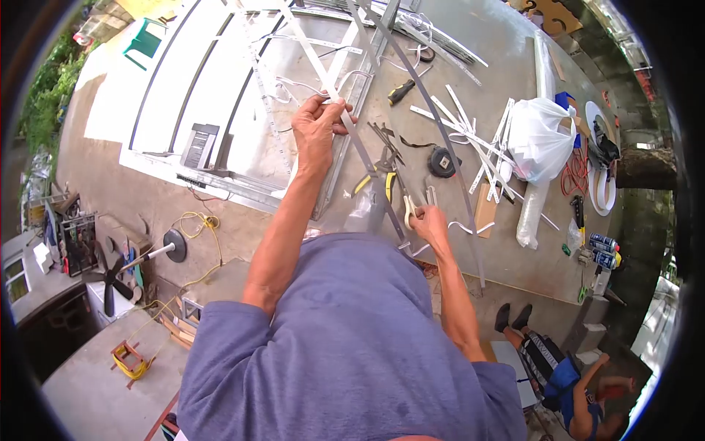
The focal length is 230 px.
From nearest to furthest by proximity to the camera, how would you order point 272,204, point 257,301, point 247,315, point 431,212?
point 247,315
point 257,301
point 272,204
point 431,212

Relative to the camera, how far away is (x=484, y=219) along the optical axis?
57.4 cm

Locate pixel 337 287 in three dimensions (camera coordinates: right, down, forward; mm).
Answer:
(-14, 88, 324)

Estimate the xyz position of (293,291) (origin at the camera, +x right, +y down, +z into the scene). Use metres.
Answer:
(-0.087, 0.105, 0.353)

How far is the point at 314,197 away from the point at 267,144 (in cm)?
31.0

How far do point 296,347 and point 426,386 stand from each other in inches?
5.50

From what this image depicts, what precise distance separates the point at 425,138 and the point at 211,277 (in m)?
1.43

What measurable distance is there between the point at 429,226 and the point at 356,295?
252mm

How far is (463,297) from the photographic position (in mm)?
402

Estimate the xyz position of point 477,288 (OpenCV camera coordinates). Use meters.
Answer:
(0.934, 0.440, 1.381)

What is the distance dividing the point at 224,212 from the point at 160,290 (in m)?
1.06

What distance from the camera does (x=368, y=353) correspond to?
20.4cm

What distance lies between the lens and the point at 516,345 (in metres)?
1.12

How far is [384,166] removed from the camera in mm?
567

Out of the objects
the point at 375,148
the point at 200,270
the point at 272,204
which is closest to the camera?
the point at 272,204

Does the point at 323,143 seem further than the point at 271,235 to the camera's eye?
No

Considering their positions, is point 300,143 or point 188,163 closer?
point 300,143

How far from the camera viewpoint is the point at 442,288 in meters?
0.44

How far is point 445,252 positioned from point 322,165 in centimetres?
29.9

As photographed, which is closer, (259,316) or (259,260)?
(259,316)

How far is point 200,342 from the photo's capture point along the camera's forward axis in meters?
0.20

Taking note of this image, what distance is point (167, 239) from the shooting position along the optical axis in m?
1.37

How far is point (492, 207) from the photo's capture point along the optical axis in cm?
56.2
